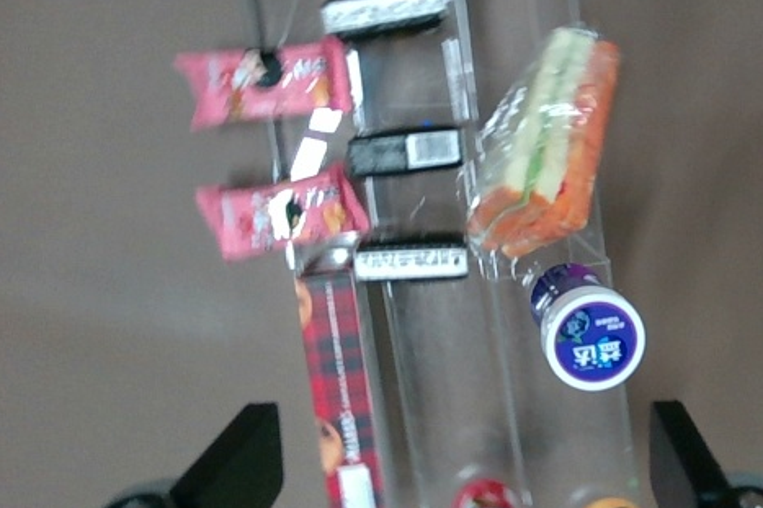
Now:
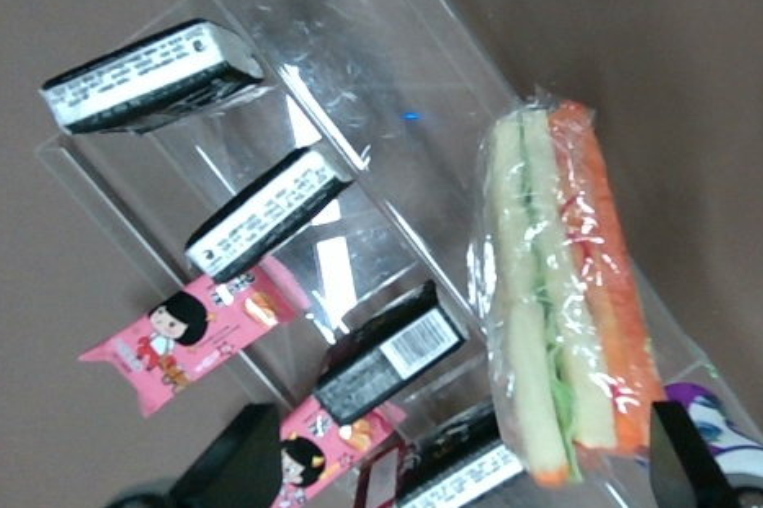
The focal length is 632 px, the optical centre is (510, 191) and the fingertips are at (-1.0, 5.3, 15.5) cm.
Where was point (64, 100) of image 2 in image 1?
out of view
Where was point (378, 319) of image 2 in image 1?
[408, 127]
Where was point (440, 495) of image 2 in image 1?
[388, 261]
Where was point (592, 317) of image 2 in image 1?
[569, 144]
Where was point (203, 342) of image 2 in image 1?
[270, 90]
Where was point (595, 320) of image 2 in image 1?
[570, 147]
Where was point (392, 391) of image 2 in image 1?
[396, 172]
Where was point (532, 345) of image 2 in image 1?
[531, 134]
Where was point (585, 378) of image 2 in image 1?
[552, 164]
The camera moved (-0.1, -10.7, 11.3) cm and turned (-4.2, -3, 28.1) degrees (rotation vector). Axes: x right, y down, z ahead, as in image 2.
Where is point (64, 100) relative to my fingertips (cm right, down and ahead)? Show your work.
Match in image 1: out of view, so can't triangulate
Depth by eye ≈ 26.1 cm
Right of the camera ≈ -18.7 cm
Down from the camera ≈ -3.8 cm
From the fingertips = (right, down, depth) − fingertips = (-18.7, -3.8, 26.1) − (-1.0, 5.3, 15.5) = (-17.7, -9.1, 10.6) cm
Between the fingers? no
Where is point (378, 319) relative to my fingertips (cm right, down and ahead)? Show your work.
Match in image 1: (408, 127)
Lens distortion: small
With the camera's turn undone = (408, 127) rotated by (4.2, 3, -28.1) degrees = (411, 130)
Parallax in y = 130 − 319 = -189 px
Pixels from centre = 130 − 191 = -61 px
Depth = (focal length × move down − pixels from centre × move ahead) / parallax = (632 × (-10.7) − (-61) × 11.3) / (-189) = (-6762.4 − (-689.3)) / (-189) = -6073.1 / (-189) = 32.1 cm
Right of the camera = (x − centre x) × depth / focal length = (378 − 510) × 32.1 / 632 = -6.7 cm
Down from the camera = (y − centre y) × depth / focal length = (319 − 191) × 32.1 / 632 = 6.5 cm
From the fingertips = (right, down, depth) − fingertips = (-6.7, 6.5, 32.1) − (-1.0, 5.3, 15.5) = (-5.7, 1.2, 16.6) cm
Between the fingers? no
